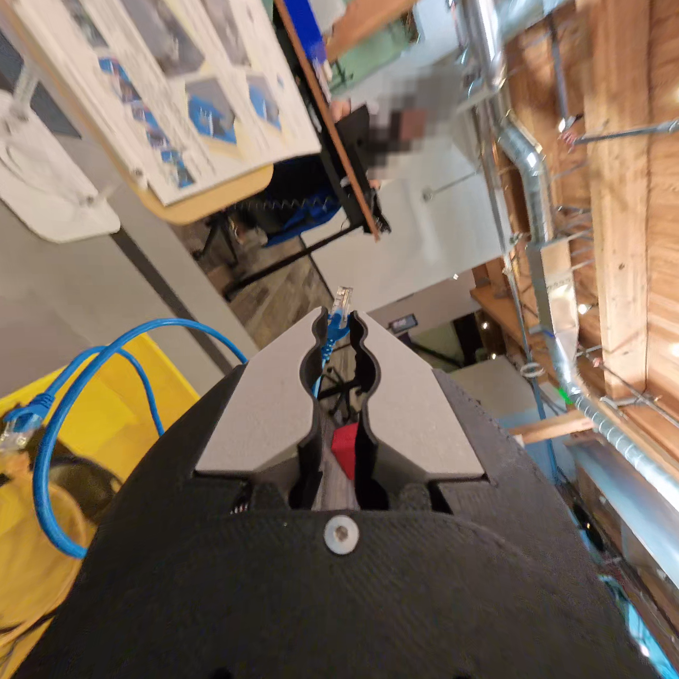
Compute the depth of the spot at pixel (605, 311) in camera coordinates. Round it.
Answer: About 3.1 metres
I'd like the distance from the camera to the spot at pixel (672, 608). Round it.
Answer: About 4.4 metres
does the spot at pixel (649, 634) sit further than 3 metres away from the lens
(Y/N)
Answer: Y
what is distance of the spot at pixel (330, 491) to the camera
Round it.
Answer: About 2.4 metres
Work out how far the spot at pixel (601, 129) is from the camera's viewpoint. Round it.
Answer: About 2.3 metres
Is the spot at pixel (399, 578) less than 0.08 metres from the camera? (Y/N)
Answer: Y
